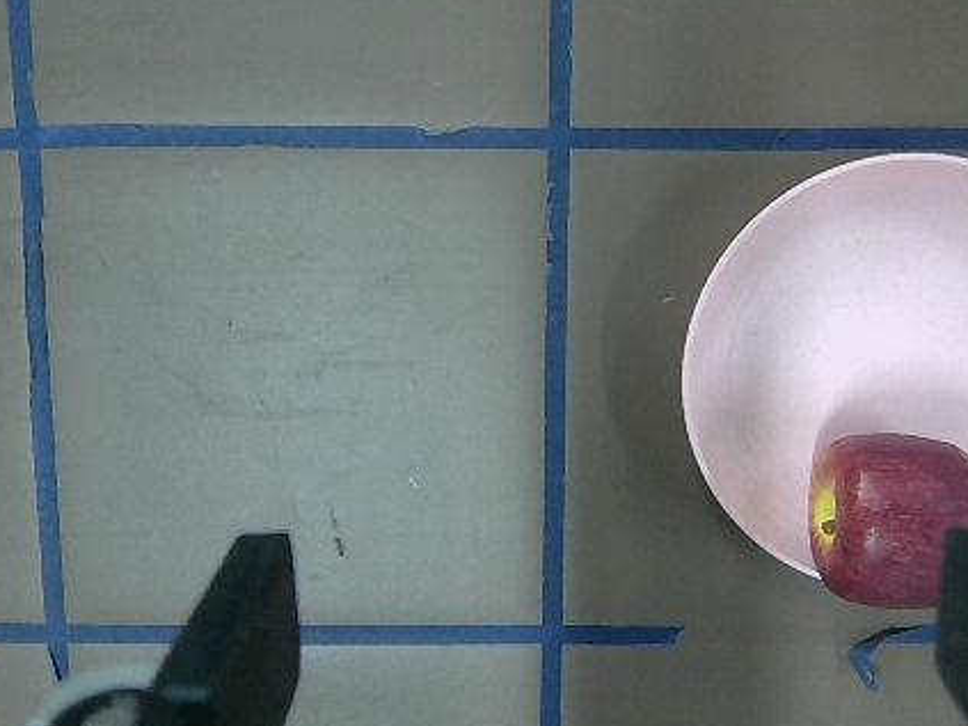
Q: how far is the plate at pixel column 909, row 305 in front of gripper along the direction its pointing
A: ~33.7 centimeters
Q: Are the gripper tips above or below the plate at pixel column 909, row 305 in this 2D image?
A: below
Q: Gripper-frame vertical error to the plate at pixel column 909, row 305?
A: down 3.4 centimeters
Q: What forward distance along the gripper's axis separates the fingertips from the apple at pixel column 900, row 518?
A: ~25.7 centimeters
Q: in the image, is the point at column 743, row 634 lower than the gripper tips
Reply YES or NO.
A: YES
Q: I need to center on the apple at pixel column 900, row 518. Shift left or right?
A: right
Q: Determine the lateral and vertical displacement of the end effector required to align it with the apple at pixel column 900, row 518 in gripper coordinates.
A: right 12.8 centimeters, down 10.4 centimeters
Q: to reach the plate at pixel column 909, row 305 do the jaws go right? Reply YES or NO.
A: YES
